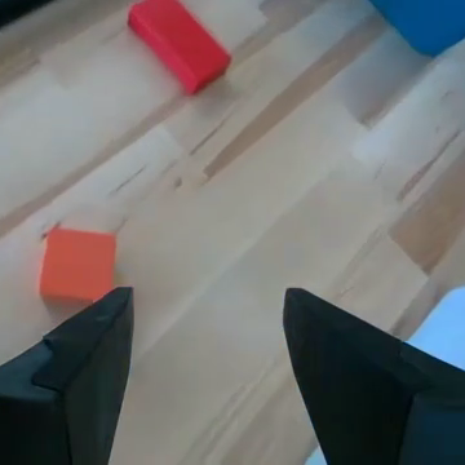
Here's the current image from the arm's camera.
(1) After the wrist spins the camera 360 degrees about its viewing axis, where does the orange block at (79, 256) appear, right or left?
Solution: left
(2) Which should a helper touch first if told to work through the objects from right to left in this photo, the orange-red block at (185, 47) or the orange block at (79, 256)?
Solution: the orange-red block
